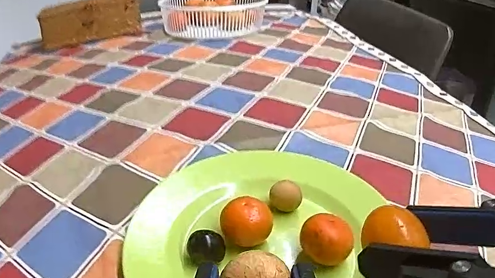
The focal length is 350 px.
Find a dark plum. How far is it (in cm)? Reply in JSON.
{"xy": [205, 247], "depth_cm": 24.2}
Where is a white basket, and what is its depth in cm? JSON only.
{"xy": [213, 14], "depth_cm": 68.9}
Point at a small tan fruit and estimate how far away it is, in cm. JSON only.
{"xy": [285, 195], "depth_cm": 28.9}
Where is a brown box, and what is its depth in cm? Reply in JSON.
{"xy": [90, 18], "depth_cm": 69.3}
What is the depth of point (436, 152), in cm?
39.7
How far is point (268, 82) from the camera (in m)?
0.529
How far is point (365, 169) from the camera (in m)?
0.363
